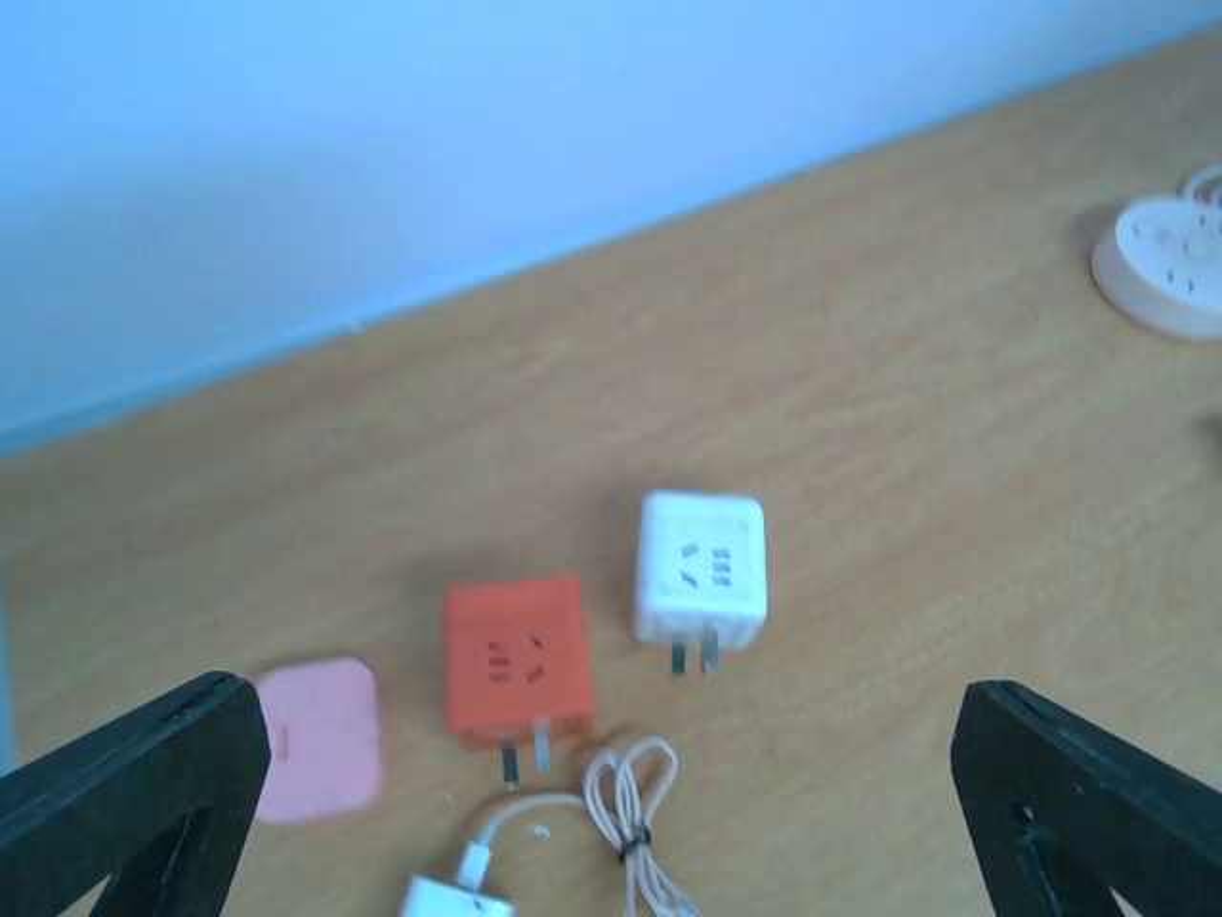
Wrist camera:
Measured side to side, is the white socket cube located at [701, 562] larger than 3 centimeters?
Yep
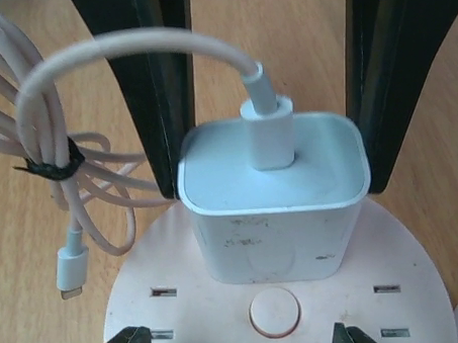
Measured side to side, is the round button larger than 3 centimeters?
Nope
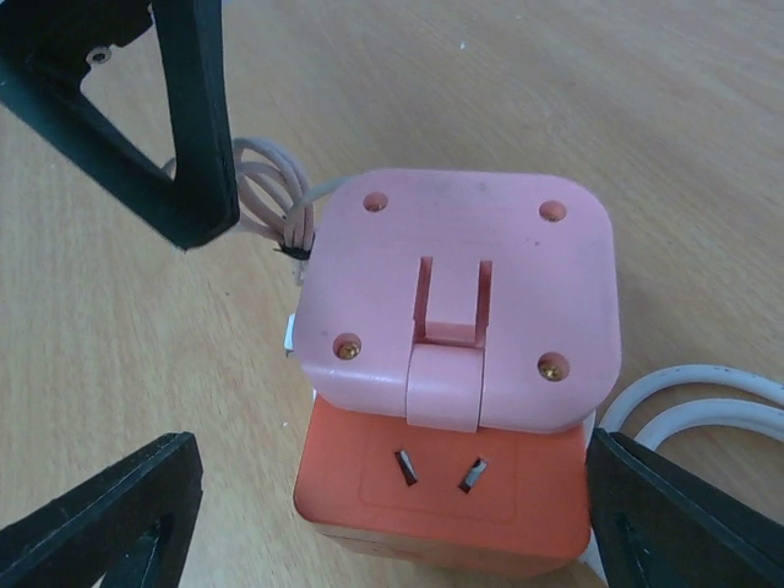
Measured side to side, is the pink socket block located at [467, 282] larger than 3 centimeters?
Yep
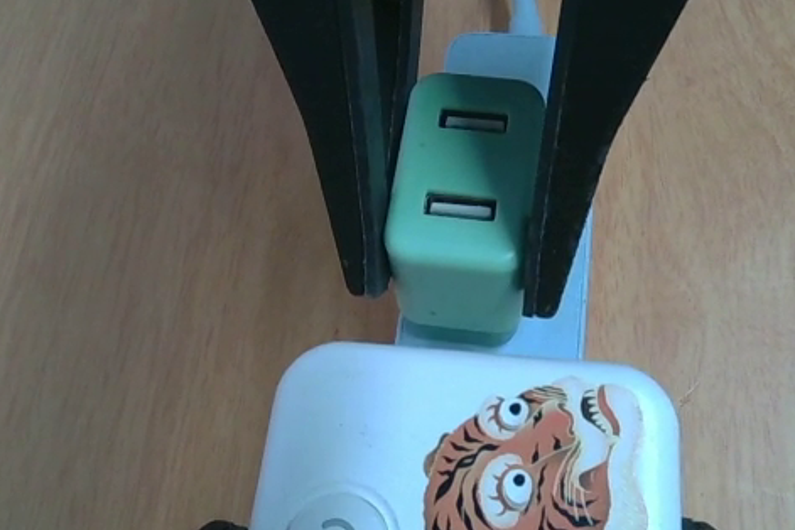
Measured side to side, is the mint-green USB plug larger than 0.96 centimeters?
Yep
